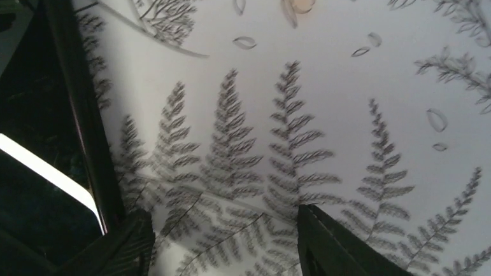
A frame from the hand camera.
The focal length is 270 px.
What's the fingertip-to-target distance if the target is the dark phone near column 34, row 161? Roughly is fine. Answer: 7 centimeters
